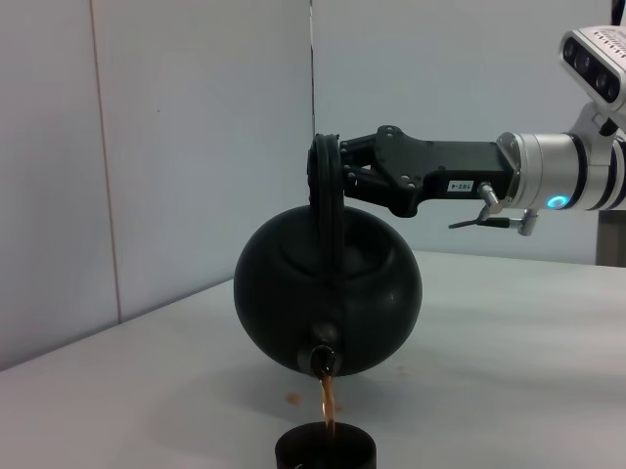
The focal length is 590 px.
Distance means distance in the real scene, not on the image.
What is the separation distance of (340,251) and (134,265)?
0.348 metres

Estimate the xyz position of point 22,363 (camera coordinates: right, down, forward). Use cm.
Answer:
(-24.2, 10.9, 51.3)

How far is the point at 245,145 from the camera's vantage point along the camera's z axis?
77.4 cm

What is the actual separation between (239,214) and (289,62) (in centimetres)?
23.9

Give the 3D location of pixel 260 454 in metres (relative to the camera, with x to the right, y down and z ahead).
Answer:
(-0.027, 0.130, 0.358)

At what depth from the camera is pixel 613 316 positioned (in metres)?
0.578

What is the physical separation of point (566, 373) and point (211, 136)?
0.464 m

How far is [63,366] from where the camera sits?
0.505 meters

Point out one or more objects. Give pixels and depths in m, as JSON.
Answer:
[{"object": "handle", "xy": [323, 186], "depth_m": 0.340}]

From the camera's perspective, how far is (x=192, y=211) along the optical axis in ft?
2.288

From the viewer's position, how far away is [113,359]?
0.516 metres

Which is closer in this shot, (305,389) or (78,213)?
(305,389)

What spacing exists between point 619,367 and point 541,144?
0.627ft

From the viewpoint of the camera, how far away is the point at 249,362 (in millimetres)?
495

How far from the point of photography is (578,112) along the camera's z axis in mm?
756

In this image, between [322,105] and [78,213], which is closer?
[78,213]

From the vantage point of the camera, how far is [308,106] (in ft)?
2.969

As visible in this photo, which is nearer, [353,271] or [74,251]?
[353,271]
